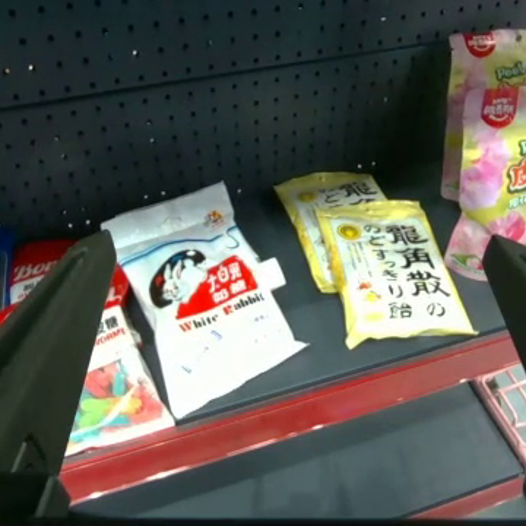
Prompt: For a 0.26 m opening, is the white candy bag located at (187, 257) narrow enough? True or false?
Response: True.

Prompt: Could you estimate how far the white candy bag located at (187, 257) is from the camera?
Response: 0.485 m.

